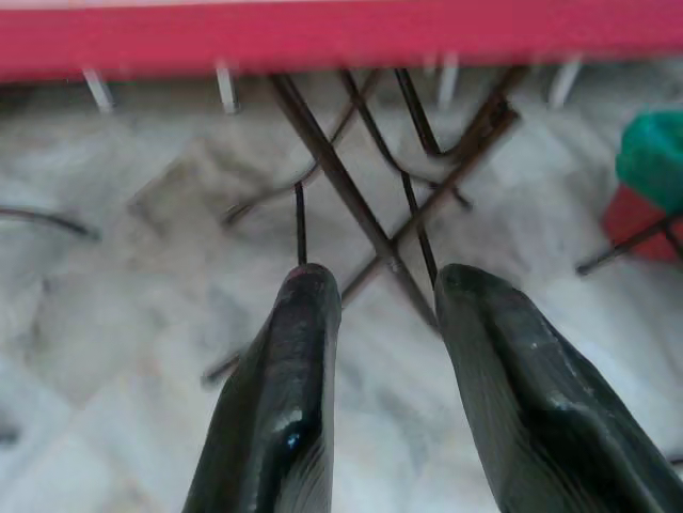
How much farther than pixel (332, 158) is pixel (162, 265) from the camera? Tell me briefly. 16.4 inches, approximately.
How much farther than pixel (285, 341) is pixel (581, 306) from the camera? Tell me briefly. 30.5 inches, approximately.
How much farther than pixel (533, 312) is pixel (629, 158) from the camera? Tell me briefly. 31.6 inches, approximately.
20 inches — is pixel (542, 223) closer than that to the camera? No.
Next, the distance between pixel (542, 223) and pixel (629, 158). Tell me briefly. Roughly 8.3 inches in a straight line.
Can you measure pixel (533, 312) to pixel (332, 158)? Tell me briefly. My estimate is 17.2 inches.
